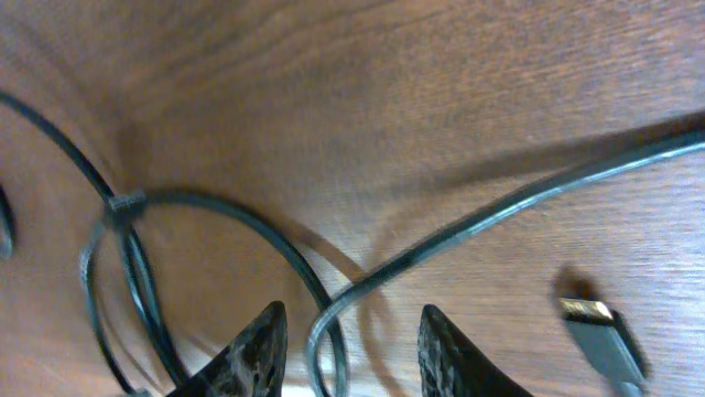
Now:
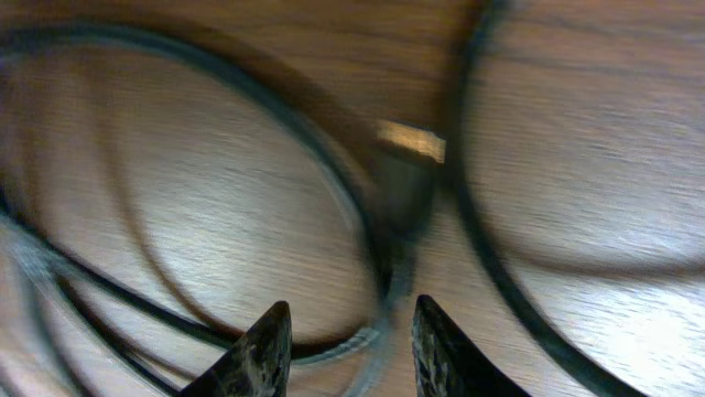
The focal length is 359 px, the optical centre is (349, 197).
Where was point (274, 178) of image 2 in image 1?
[313, 144]
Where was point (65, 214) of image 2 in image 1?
[183, 230]
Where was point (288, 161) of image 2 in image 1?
[319, 127]
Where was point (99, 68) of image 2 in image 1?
[188, 107]
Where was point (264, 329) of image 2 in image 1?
on the gripper
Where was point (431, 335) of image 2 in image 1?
on the gripper
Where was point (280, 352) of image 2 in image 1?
on the gripper
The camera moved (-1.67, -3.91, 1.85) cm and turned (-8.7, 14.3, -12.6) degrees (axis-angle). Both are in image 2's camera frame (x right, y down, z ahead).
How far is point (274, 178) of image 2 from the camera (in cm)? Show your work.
Match in image 1: (313, 144)
Lens distortion: small
With the camera's turn undone = (313, 144) rotated by (8.7, -14.3, 12.6) degrees = (236, 64)
Shift in y = 64 − 178 = -114 px
Pixels from centre = 64 − 197 = -133 px
Depth = (focal length × move down − pixels from centre × move ahead) / shift = (359 × (-3.91) − (-133) × 1.85) / (-114) = (-1403.69 − (-246.05)) / (-114) = -1157.64 / (-114) = 10.2 cm
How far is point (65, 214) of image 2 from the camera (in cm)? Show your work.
Match in image 1: (183, 230)
Lens distortion: small
With the camera's turn undone = (183, 230) rotated by (8.7, -14.3, 12.6) degrees = (59, 122)
Shift in y = 122 − 214 = -92 px
Pixels from centre = 122 − 197 = -75 px
Depth = (focal length × move down − pixels from centre × move ahead) / shift = (359 × (-3.91) − (-75) × 1.85) / (-92) = (-1403.69 − (-138.75)) / (-92) = -1264.94 / (-92) = 13.7 cm
